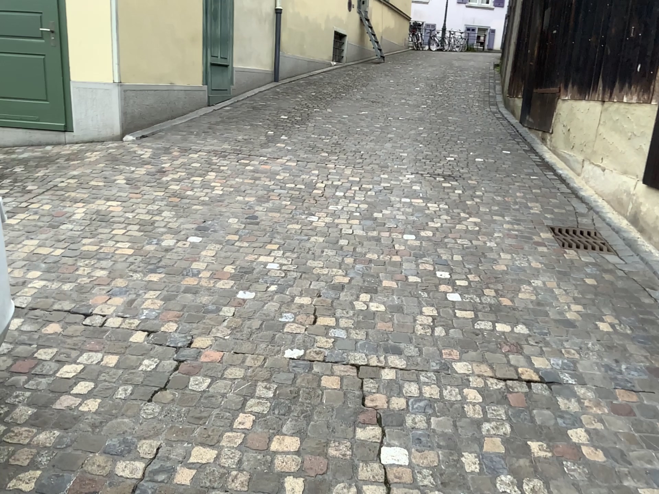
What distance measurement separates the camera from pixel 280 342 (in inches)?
105

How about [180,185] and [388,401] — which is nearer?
[388,401]

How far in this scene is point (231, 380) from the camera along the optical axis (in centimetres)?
237

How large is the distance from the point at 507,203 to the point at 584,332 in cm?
220

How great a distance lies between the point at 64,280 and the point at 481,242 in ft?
9.22

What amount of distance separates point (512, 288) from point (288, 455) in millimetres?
1951

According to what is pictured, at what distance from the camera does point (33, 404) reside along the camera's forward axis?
2.13 metres

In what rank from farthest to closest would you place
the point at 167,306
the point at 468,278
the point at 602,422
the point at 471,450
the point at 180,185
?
1. the point at 180,185
2. the point at 468,278
3. the point at 167,306
4. the point at 602,422
5. the point at 471,450

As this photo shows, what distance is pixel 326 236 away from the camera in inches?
157

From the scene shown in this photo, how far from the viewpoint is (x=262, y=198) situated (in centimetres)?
468

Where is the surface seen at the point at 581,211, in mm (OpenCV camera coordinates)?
(2315, -326, 4914)

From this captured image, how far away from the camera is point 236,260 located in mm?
3543

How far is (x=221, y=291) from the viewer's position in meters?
3.13

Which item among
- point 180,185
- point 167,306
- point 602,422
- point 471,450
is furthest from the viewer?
point 180,185

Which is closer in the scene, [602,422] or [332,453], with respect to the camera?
[332,453]

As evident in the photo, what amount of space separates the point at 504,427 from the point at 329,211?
102 inches

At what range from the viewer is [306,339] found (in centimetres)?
270

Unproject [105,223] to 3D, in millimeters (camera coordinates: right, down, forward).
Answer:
(-1578, -169, 3951)

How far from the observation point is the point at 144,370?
2389mm

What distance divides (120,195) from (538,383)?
3.52 m

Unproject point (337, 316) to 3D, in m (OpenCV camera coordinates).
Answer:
(0.07, 0.37, 2.94)

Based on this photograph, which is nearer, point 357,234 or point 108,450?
point 108,450

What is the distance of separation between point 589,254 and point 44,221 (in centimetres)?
393
